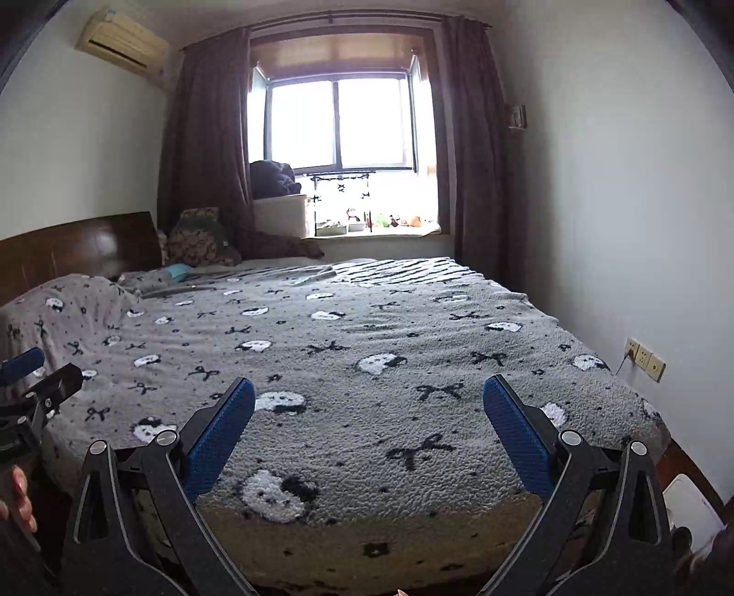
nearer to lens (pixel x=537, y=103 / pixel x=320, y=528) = pixel x=320, y=528
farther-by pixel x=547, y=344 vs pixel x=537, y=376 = 10.4 cm
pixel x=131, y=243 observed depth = 130.5 cm
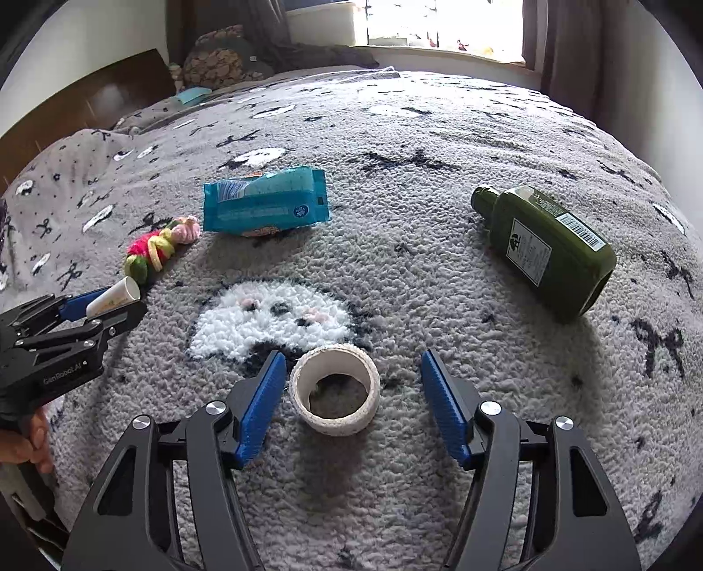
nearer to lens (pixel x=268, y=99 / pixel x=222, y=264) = pixel x=222, y=264
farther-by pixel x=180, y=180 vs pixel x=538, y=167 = 6.7 cm
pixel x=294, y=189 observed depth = 17.3 cm
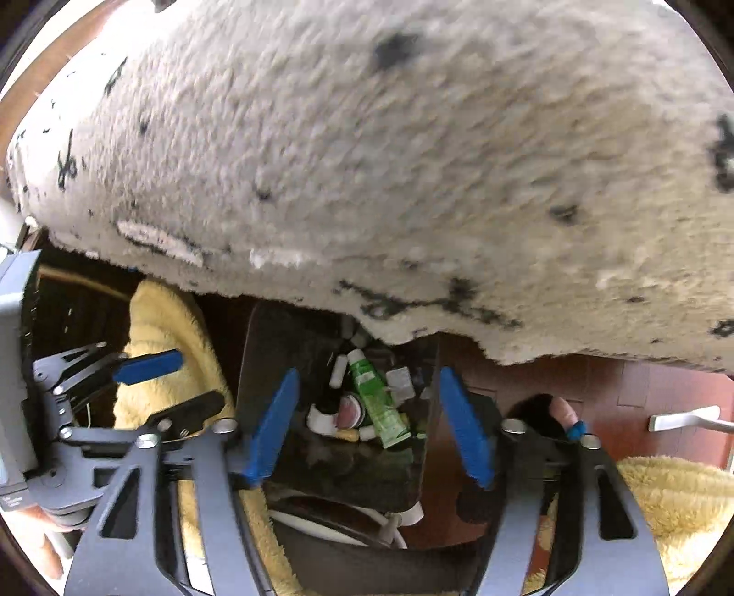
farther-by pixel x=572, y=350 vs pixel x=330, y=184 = 6.0 cm
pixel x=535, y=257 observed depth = 8.2 cm
